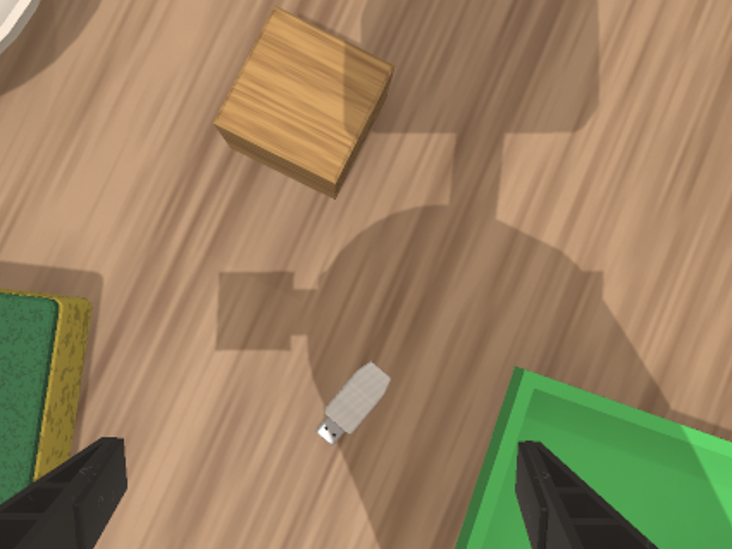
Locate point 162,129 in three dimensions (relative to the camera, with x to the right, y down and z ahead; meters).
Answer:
(-0.074, -0.053, 0.276)

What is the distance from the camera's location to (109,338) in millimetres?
274

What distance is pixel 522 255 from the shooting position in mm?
281

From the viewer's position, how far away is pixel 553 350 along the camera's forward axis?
280 mm

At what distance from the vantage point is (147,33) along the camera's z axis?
277 millimetres

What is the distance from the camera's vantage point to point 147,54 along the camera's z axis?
0.908 ft

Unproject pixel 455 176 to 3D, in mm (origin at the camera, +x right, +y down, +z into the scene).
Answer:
(33, -37, 280)

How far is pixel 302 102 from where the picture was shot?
236mm

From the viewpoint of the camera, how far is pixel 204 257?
0.276m

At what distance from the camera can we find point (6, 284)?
10.74 inches

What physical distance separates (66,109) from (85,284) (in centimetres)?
6.4
